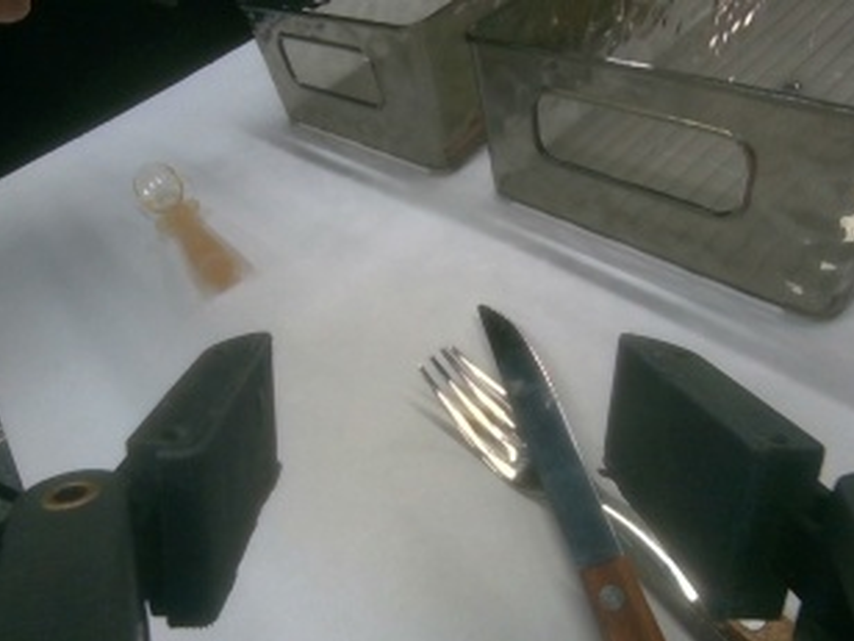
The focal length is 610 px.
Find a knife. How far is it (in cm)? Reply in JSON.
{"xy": [628, 620], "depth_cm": 14.6}
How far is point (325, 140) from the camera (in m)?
0.36
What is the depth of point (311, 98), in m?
0.35
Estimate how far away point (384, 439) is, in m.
0.21
